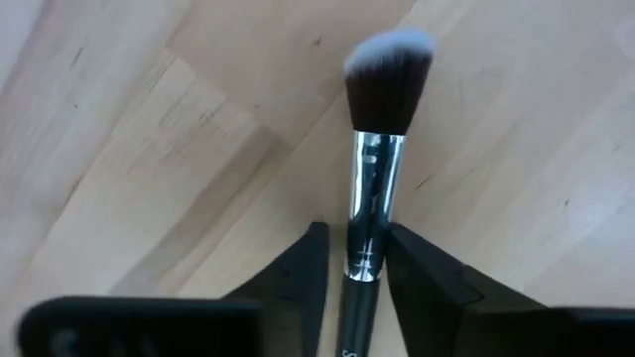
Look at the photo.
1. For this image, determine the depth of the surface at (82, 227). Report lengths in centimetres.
10.2 cm.
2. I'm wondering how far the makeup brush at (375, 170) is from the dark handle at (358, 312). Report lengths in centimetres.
4.5 cm.
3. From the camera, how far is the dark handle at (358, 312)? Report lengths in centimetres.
9.8 cm.
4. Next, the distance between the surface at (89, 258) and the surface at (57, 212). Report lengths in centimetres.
1.8 cm.
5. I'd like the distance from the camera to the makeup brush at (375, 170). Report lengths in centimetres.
8.5 cm.
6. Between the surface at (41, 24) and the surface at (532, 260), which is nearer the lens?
The surface at (41, 24).
